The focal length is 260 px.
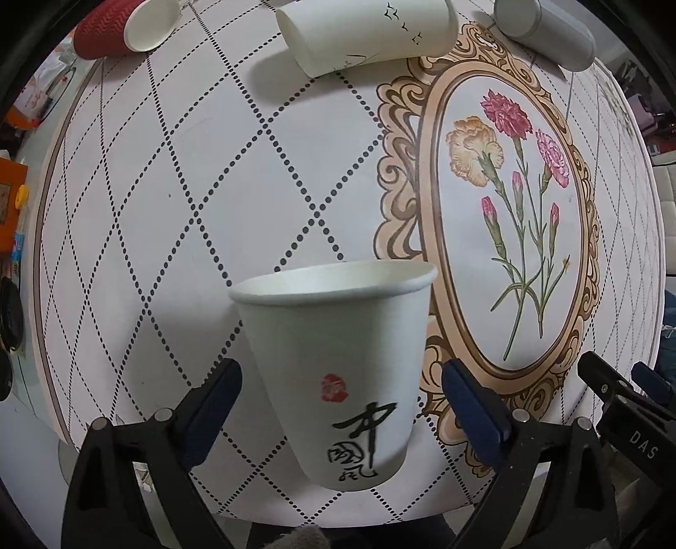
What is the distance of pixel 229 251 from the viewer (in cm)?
10.4

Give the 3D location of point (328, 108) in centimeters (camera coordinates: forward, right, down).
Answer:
(10.3, -0.4, -8.2)

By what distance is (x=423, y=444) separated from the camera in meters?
0.113

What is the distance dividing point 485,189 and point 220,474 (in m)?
0.213

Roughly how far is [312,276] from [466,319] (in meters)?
0.074

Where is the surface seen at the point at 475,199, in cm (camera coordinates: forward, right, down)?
(10.8, 6.6, -4.0)

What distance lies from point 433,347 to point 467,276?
3.6 cm

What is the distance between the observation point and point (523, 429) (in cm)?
5.5

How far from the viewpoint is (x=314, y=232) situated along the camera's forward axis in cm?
10.5

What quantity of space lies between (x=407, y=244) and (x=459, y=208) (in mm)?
33

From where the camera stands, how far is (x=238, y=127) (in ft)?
0.334

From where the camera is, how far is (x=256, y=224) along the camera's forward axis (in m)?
0.104

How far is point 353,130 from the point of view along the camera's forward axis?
104 millimetres

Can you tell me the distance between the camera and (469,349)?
0.112 meters

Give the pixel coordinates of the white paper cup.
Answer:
(338, 372)
